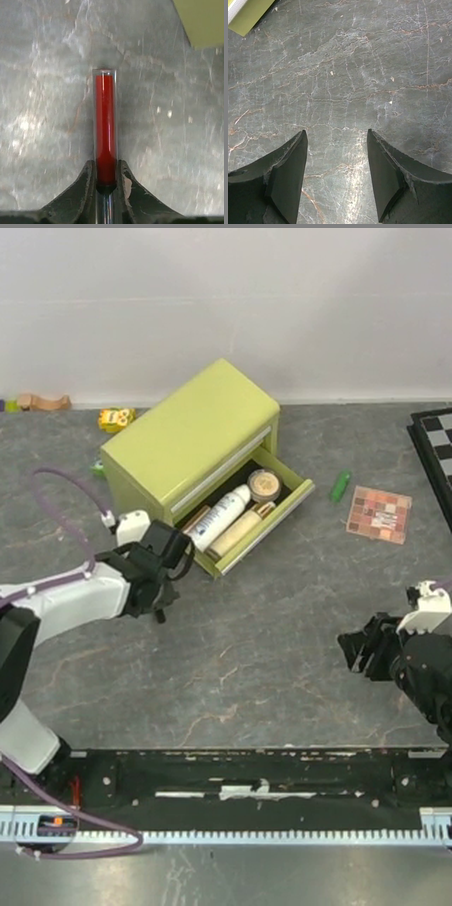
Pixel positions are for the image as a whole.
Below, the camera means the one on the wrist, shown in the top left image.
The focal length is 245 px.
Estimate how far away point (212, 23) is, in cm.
10.7
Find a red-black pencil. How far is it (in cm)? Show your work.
Location: (104, 130)
Opposite edges: (95, 155), (117, 154)
Apparent size = √((117 - 95)² + (155 - 154)²) = 22 px
Physical size ≈ 1.2 cm
Distance = focal length × physical size / apparent size = 245 × 1.2 / 22 = 13.4 cm
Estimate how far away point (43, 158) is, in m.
0.151
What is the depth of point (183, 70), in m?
0.143
